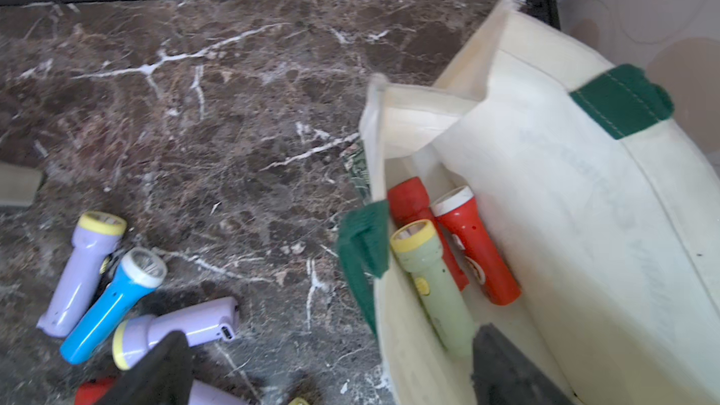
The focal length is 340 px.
[request] Would you disagree or agree that, from the camera's view, the blue flashlight at (141, 272) is not on the gripper's left?
[reply] disagree
[request] If the red flashlight at (456, 209) and the lilac flashlight at (100, 227) were both pushed leftward across the camera's view, which of the red flashlight at (456, 209) or the lilac flashlight at (100, 227) would be in the lead?
[reply] the lilac flashlight
[request] In a left-right mirrored copy of this photo, which side shows the lilac flashlight at (100, 227), right or left?
[reply] right
[request] Zoomed in at the top of this image and scrolling down, which of the red flashlight at (456, 209) or the blue flashlight at (141, 272) comes into view first?
[reply] the red flashlight
[request] Listing the blue flashlight at (141, 272) and the red flashlight at (456, 209) by position from left to right, someone accidentally reversed the order. Which ended up first, the red flashlight at (456, 209) or the blue flashlight at (141, 272)?
[reply] the red flashlight
